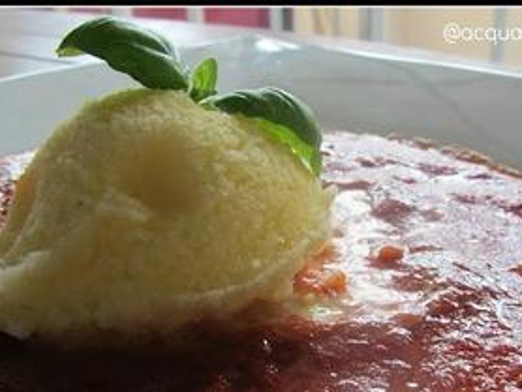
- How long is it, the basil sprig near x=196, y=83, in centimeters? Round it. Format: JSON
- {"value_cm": 5}
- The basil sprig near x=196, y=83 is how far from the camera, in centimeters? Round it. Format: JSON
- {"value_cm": 25}
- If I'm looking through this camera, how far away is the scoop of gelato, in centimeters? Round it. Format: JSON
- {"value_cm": 23}
